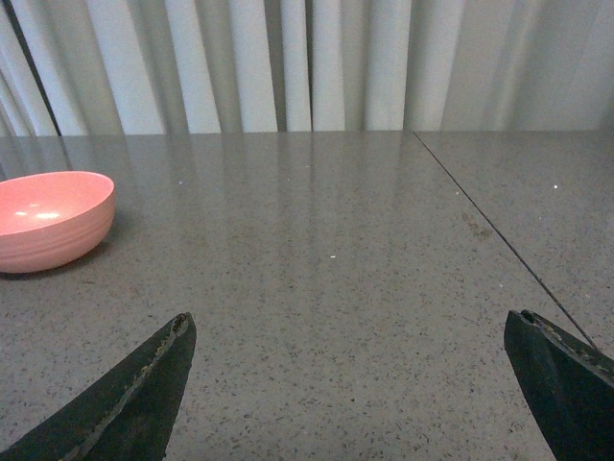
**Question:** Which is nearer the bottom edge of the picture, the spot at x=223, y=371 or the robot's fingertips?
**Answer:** the spot at x=223, y=371

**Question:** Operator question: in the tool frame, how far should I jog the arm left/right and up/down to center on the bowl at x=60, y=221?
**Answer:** left: 20.1 centimetres, then down: 6.9 centimetres

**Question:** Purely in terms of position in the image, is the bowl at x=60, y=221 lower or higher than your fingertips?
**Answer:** higher

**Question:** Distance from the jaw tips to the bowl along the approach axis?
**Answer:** 18.4 centimetres

